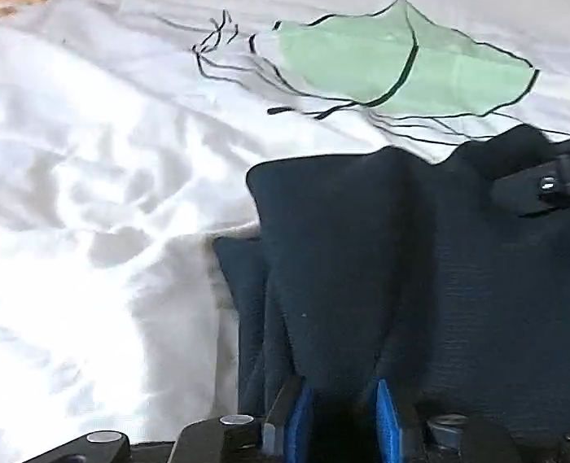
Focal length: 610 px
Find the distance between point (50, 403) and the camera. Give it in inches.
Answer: Depth: 7.1 in.
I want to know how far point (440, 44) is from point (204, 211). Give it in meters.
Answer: roughly 0.331 m
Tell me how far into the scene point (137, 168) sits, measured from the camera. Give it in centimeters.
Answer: About 30.6 cm from the camera.
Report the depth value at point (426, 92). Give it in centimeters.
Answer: I'd say 42.5 cm.
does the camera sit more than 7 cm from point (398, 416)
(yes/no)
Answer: Yes.
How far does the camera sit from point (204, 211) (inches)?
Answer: 11.0 in.
